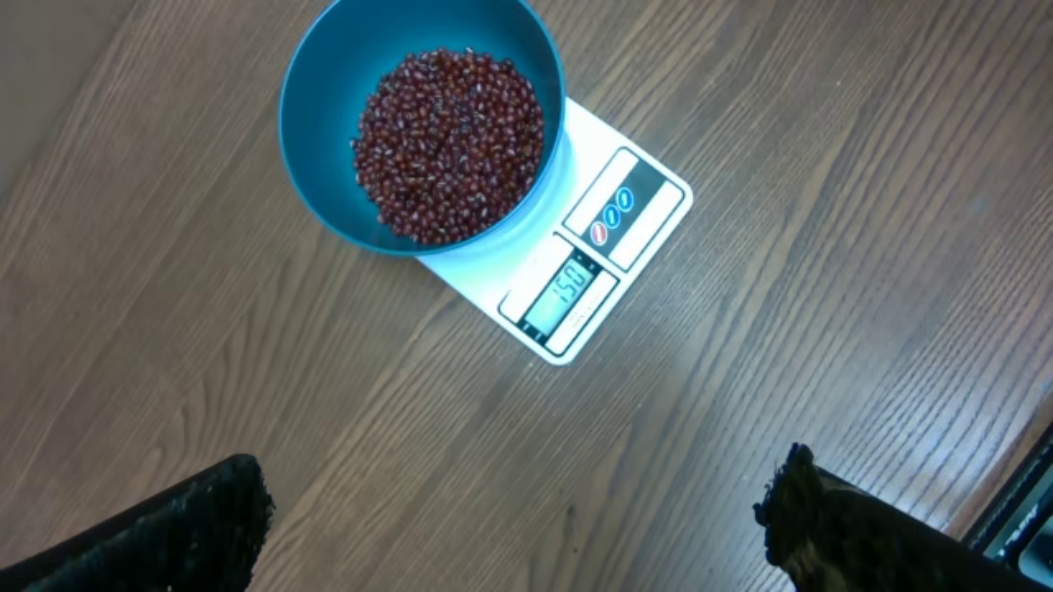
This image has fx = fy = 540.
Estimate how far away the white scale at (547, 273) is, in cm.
36.6
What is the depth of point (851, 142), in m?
0.359
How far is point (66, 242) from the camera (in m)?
0.446
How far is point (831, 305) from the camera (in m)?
0.354
